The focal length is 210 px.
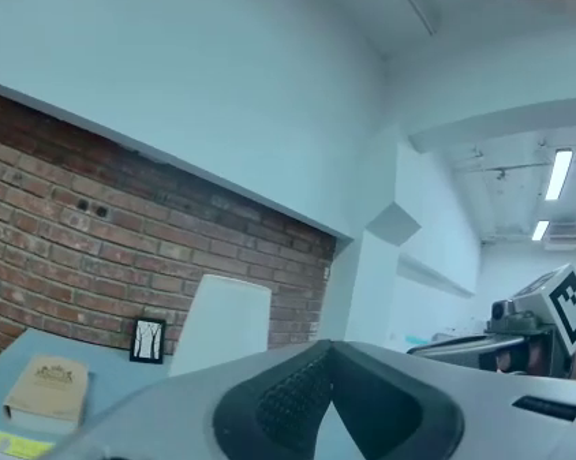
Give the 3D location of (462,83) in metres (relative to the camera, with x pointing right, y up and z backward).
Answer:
(1.061, 0.980, -0.871)

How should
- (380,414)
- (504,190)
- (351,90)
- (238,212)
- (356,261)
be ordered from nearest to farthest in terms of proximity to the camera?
1. (380,414)
2. (238,212)
3. (356,261)
4. (351,90)
5. (504,190)

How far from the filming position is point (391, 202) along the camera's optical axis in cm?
95.4

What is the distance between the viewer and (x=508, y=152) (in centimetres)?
171.2

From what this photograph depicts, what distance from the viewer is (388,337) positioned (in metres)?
1.492

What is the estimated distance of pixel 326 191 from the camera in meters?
0.993

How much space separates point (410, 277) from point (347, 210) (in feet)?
4.226

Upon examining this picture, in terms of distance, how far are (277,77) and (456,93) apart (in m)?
1.099

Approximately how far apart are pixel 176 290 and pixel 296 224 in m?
0.614

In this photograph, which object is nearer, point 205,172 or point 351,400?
point 351,400

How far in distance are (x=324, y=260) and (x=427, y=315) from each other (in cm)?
194.5

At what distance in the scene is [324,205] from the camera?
0.978 m

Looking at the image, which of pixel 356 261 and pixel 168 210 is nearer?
pixel 168 210

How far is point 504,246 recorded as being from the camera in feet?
11.290

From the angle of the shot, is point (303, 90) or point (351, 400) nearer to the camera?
point (351, 400)

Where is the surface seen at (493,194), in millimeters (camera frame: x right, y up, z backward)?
(3562, 691, -2511)

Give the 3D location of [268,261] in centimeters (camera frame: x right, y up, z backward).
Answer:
(-9.3, -14.4, -95.4)

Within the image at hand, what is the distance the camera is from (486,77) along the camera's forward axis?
2.418 feet

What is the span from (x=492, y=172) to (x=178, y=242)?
383.8 centimetres

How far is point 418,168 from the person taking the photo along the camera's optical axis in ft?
3.825

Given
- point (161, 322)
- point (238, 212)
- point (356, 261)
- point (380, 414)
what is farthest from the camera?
point (356, 261)

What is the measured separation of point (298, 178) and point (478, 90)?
1236 mm

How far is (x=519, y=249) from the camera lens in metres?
3.108
